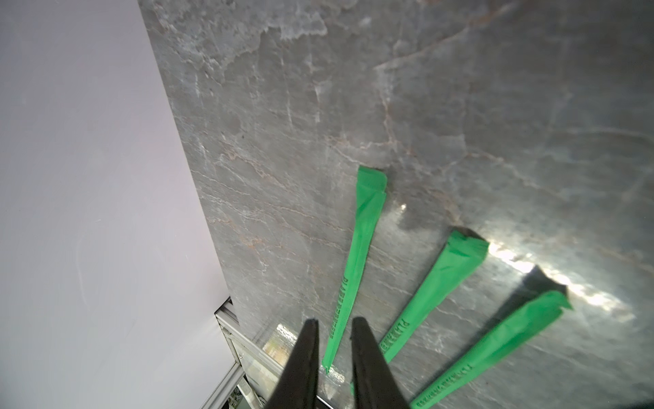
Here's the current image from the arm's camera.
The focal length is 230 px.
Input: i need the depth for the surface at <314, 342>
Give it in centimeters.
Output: 7.8cm or so.
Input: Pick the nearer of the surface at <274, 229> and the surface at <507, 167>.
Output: The surface at <507, 167>.
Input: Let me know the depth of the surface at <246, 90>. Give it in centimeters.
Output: It's about 10.9cm away.
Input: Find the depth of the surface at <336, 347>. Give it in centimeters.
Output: 20.5cm, roughly.
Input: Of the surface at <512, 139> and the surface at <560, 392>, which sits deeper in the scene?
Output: The surface at <560, 392> is farther.
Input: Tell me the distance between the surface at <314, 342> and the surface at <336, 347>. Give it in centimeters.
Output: Close to 14.8cm.
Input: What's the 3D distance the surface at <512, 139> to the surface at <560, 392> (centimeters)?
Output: Close to 12.3cm.
